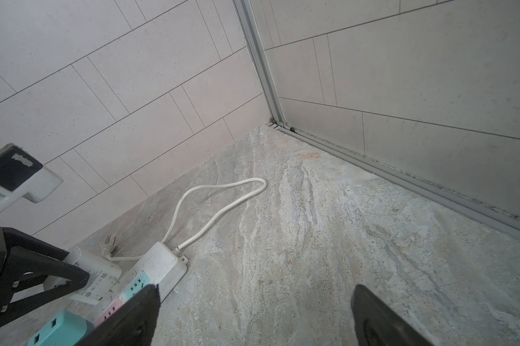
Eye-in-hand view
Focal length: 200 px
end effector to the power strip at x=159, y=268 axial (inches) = 5.9
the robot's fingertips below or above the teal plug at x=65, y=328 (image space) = above
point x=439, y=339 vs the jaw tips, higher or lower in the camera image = lower
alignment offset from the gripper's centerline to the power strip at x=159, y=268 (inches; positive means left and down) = [5.6, 6.2]
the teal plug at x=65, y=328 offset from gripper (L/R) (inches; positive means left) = 8.8
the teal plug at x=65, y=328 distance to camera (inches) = 9.2
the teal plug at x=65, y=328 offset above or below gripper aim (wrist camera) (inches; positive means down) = 6.4
